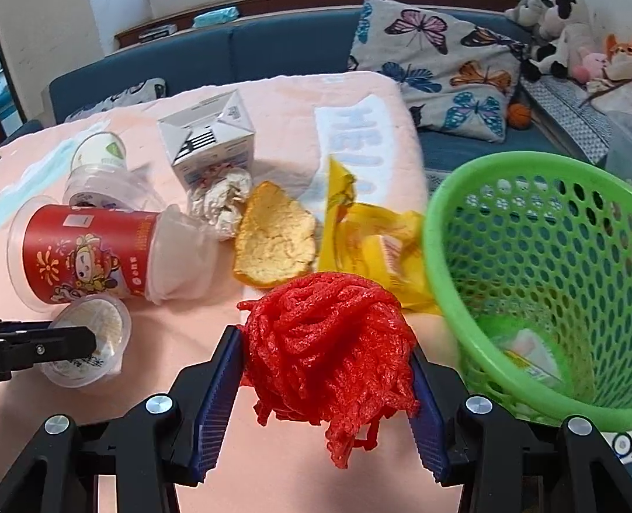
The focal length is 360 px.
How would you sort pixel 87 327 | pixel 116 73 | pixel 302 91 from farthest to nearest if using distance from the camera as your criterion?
1. pixel 116 73
2. pixel 302 91
3. pixel 87 327

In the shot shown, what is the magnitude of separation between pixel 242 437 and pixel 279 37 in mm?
1323

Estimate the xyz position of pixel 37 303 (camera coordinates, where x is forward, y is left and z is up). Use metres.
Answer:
(0.206, 0.207, -0.037)

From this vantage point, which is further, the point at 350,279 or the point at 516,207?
the point at 516,207

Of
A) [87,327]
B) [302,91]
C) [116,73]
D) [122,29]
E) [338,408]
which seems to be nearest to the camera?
[338,408]

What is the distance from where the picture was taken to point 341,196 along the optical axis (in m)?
0.206

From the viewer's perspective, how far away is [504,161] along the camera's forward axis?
292mm

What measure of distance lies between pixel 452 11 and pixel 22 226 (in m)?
1.416

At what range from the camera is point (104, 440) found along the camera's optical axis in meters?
0.065

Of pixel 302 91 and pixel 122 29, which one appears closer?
pixel 302 91

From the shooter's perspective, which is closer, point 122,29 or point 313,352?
point 313,352

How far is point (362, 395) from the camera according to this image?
0.098m

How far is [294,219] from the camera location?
0.866 feet

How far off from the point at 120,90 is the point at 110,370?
62.07 inches

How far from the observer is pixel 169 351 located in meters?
0.209

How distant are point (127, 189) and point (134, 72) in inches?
55.84

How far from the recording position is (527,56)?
37.83 inches

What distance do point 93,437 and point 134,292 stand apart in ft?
0.522

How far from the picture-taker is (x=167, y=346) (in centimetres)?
21.1

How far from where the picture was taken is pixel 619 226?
0.267m

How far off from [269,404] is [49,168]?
0.593 meters

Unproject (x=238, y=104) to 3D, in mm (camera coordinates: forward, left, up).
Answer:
(235, 56, 108)

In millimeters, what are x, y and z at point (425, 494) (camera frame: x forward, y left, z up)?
(136, -51, -112)
